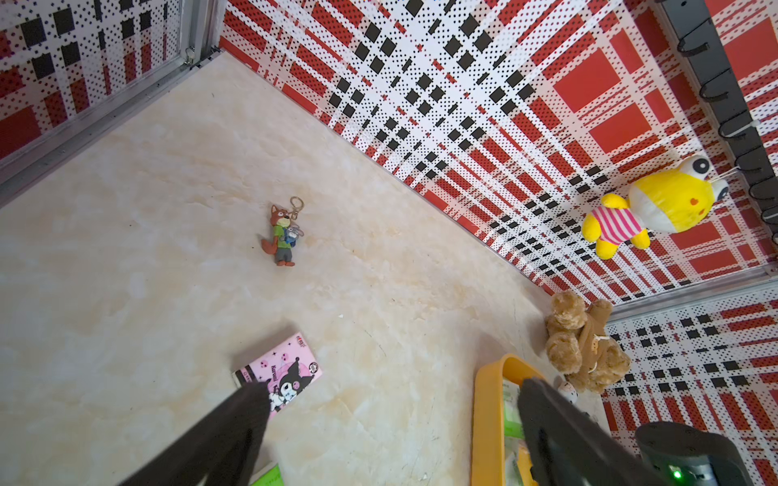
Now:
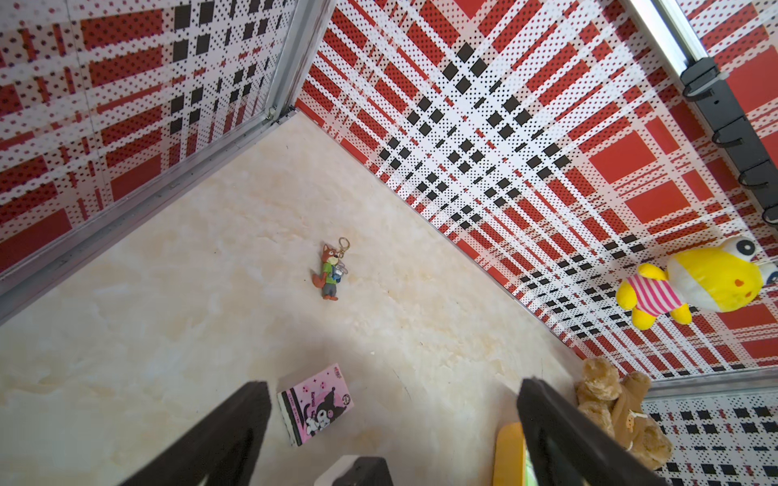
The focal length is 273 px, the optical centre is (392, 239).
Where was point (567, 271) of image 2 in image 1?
[534, 212]
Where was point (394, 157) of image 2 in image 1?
[346, 102]
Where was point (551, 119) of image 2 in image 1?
[513, 41]
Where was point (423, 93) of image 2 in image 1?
[369, 19]
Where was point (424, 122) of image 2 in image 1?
[375, 55]
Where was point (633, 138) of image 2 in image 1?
[598, 58]
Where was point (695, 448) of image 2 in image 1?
[648, 358]
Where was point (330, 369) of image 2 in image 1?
[292, 339]
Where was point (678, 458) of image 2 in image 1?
[634, 369]
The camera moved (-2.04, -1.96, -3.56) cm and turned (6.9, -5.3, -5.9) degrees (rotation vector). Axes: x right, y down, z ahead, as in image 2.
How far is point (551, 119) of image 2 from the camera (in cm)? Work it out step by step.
Same point in image 1: (513, 41)
Lens distortion: small, but non-square pixels can throw off triangulation
Estimated depth ≈ 46.3 cm
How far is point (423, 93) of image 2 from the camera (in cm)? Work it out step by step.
Same point in image 1: (369, 19)
Lens distortion: small, but non-square pixels can throw off triangulation
Estimated depth ≈ 49.8 cm
